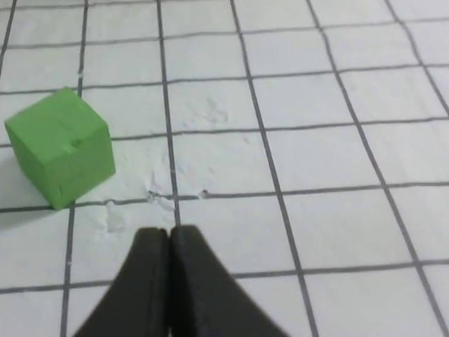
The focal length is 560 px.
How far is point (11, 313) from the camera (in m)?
0.227
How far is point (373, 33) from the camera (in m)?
0.337
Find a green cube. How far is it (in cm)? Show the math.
Pixel: (61, 146)
Endpoints: (34, 103), (92, 188)
Size in pixels = √((92 - 34)² + (188 - 103)²) = 103 px
Physical size ≈ 4.7 cm
Distance from the camera = focal length × physical size / size in pixels = 560 × 4.7 / 103 = 25.6 cm
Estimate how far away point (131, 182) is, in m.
0.269
